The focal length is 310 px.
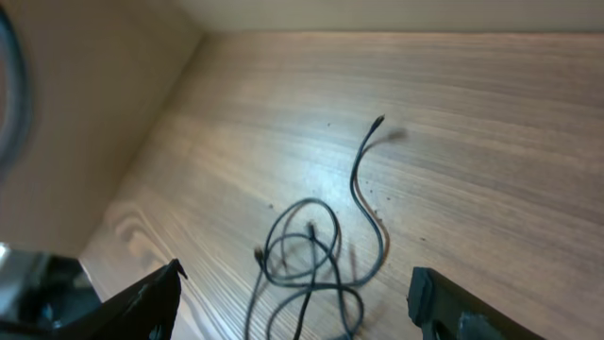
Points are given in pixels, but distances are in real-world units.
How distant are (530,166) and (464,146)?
7.8 centimetres

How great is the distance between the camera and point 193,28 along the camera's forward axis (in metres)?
0.94

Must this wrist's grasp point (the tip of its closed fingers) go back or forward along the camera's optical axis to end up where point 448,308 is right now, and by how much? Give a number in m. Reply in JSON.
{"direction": "back", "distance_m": 0.020}

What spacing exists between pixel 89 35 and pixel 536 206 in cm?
97.0

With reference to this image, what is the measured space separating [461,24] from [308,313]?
49.8cm

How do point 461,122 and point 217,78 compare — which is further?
point 217,78

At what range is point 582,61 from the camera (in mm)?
375

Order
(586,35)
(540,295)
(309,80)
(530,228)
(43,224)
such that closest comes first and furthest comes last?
1. (540,295)
2. (530,228)
3. (586,35)
4. (309,80)
5. (43,224)

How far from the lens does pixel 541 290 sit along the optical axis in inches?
12.64

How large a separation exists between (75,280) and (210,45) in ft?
6.20

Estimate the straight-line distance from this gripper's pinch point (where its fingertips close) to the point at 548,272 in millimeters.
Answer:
358

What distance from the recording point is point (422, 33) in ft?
1.70

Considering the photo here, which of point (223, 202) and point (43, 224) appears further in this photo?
point (43, 224)

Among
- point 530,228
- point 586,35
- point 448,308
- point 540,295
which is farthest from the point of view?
point 586,35

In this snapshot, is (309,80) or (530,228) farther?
(309,80)

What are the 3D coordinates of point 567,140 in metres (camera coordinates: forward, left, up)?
(0.355, -0.315, 0.034)

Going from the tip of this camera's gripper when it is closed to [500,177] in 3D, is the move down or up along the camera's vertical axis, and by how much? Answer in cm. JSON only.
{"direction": "up", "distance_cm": 2.5}

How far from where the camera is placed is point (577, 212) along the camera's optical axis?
12.89 inches

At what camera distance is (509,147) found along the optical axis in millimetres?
386

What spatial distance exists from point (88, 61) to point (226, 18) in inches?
14.44

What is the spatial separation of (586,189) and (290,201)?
1.294 feet

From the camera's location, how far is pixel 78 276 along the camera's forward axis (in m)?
1.95

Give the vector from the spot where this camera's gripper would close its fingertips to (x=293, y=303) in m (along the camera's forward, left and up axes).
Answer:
(0.375, 0.008, -0.172)

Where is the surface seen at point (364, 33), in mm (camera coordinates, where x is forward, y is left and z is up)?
(592, -128, 263)

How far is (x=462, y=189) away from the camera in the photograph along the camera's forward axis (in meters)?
0.40

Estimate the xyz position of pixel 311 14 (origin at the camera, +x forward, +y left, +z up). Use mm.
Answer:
(630, -27, 319)

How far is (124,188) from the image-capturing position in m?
0.89
